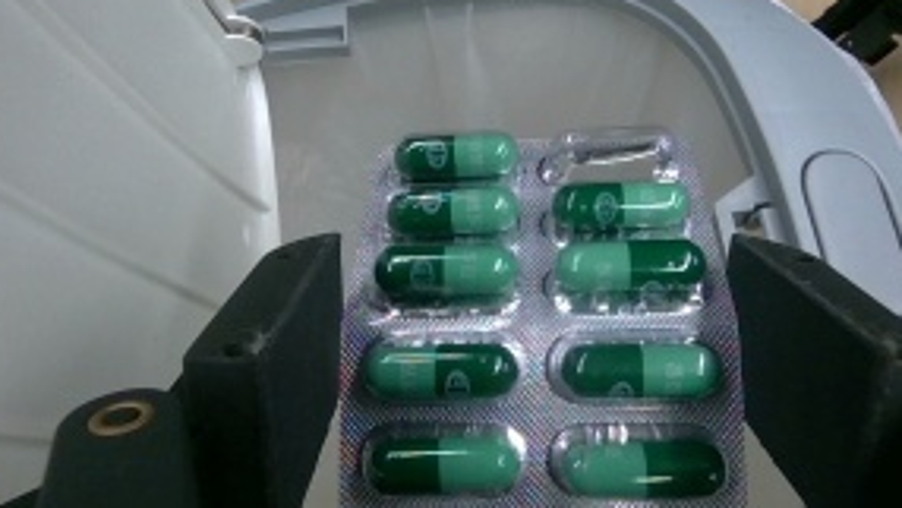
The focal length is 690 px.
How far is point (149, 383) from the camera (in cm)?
12.8
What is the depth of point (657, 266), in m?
0.09
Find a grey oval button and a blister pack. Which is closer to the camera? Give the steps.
Grey oval button: at (846, 197), depth ~ 15.8 cm
Blister pack: at (544, 481), depth ~ 8.1 cm
Compare the depths: 8.1 < 15.8
Answer: blister pack
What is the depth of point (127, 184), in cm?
13.0
